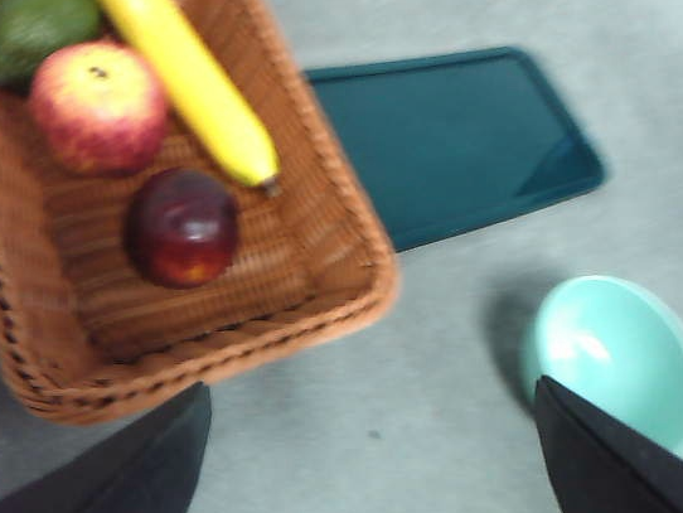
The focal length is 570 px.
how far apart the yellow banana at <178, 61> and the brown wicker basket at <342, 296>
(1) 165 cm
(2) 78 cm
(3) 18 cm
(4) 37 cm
3
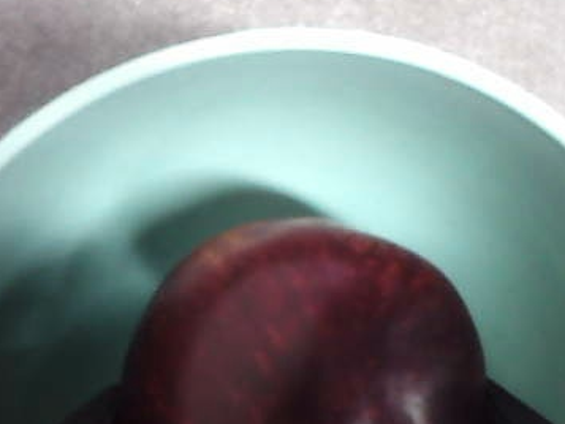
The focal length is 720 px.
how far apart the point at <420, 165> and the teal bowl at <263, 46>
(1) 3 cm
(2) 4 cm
2
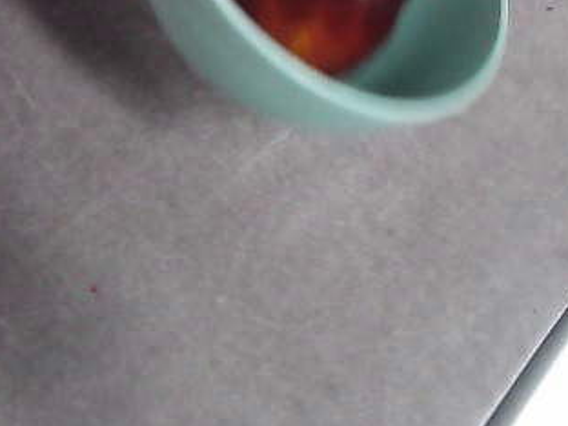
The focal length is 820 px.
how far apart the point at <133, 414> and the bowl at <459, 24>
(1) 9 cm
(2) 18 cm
2
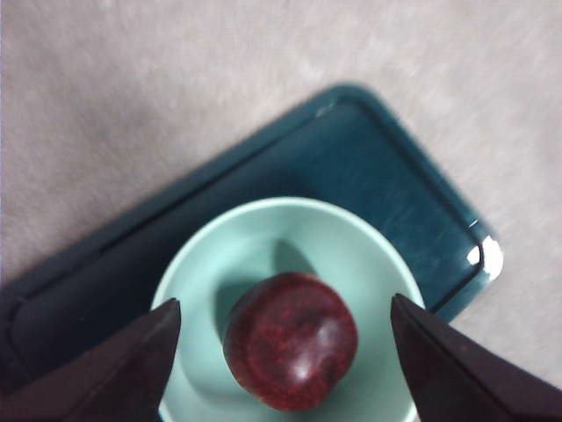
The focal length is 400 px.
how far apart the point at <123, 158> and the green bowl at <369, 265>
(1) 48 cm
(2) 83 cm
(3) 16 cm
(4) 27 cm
3
